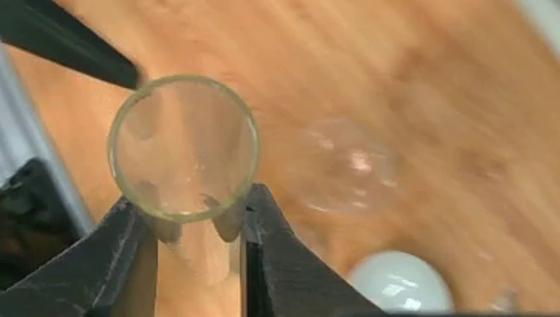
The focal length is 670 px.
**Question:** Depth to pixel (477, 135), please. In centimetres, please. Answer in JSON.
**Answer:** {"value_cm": 44.4}

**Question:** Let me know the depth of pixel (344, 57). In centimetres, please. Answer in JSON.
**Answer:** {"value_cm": 49.2}

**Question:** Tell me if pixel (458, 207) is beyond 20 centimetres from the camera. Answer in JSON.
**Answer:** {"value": true}

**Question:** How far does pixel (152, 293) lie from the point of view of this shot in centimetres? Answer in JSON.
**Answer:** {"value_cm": 8.4}

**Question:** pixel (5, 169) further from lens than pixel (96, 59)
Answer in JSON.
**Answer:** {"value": true}

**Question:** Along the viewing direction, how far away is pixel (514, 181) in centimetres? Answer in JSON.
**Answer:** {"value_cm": 43.1}

